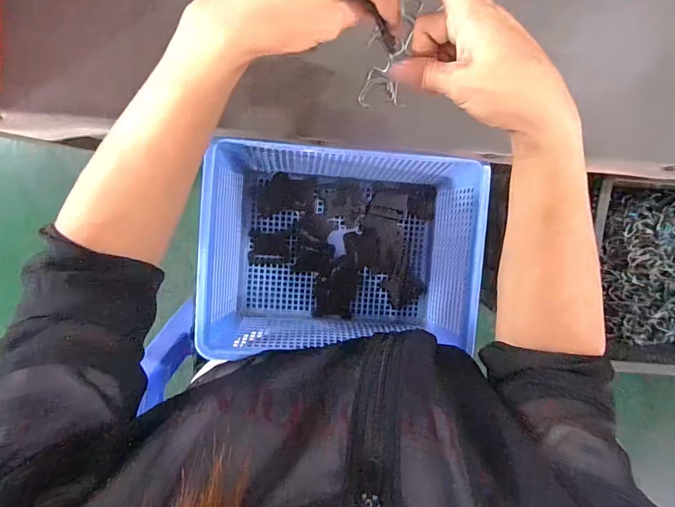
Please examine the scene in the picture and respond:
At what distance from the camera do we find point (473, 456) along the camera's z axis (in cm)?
25.5

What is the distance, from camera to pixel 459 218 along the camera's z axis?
18.77 inches

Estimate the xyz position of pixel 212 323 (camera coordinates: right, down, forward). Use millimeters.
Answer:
(-139, 78, 443)

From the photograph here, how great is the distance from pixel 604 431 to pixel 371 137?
306mm

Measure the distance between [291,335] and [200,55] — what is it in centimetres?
32.1

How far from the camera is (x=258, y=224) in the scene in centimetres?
51.8

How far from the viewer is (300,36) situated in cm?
25.4

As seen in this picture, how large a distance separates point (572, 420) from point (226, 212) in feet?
1.253

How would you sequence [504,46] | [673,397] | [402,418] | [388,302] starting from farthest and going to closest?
[673,397]
[388,302]
[402,418]
[504,46]

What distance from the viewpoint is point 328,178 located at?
0.516 meters

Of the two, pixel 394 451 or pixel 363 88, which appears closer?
pixel 394 451

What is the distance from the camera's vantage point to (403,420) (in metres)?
0.267

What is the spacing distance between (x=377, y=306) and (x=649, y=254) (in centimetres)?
36.4

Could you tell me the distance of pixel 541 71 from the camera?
0.237m

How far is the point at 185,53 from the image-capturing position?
24.6cm

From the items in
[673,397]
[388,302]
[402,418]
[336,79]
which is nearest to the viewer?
[402,418]

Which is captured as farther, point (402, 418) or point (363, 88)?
point (363, 88)

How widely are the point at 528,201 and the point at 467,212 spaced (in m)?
0.182

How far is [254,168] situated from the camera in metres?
0.499

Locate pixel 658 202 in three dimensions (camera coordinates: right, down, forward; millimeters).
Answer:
(434, -69, 541)

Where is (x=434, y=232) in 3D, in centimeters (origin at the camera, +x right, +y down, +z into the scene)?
(12.9, -2.8, 53.0)
